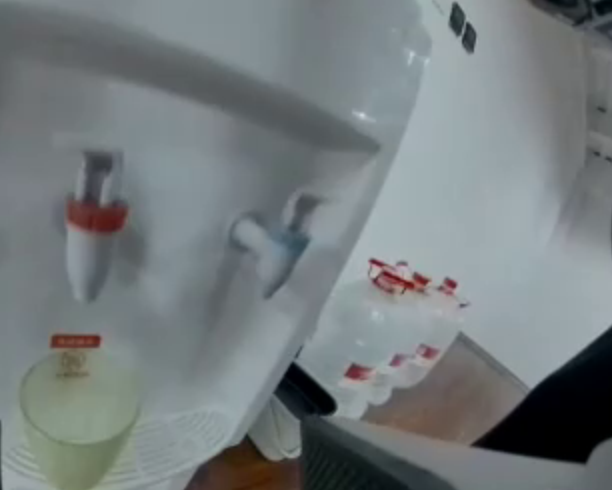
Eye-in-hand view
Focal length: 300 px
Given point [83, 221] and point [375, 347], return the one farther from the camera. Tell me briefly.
Of point [83, 221] and point [375, 347], the one farther from the camera is point [375, 347].
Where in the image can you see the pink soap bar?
I can't tell, because I don't see any pink soap bar.
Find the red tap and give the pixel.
[97, 213]
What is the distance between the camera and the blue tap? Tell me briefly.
The distance from the camera to the blue tap is 0.203 metres.
